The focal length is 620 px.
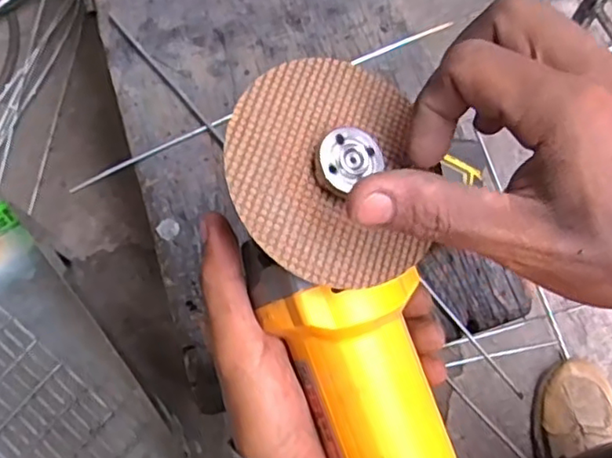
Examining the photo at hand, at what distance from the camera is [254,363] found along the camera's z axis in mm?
269

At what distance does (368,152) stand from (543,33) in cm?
7.8

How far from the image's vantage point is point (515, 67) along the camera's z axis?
0.21m

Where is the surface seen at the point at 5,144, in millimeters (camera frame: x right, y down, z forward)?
(-434, -122, 892)

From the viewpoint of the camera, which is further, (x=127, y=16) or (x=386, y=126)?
(x=127, y=16)

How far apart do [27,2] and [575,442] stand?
0.99 metres

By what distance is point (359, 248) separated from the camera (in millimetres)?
253

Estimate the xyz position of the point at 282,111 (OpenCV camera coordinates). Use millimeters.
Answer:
(-10, -49, 255)

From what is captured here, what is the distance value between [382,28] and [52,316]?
20.50 inches

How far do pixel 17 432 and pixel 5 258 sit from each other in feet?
0.74

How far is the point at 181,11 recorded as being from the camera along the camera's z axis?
1.653 ft

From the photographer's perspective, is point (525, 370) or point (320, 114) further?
point (525, 370)

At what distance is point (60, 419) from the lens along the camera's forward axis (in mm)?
619

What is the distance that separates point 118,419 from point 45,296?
20.8 centimetres

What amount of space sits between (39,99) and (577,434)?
860 mm

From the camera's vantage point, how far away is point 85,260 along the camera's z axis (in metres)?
0.85

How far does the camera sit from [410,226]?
8.57 inches

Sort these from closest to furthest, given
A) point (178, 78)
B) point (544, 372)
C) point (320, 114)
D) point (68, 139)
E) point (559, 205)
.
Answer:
point (559, 205)
point (320, 114)
point (178, 78)
point (544, 372)
point (68, 139)

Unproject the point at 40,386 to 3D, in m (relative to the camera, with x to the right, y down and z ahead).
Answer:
(-0.271, 0.161, 0.629)

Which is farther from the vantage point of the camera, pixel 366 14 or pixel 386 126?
pixel 366 14

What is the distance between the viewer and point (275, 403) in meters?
0.27

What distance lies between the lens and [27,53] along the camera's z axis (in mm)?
938

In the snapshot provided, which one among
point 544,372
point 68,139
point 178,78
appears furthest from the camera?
point 68,139
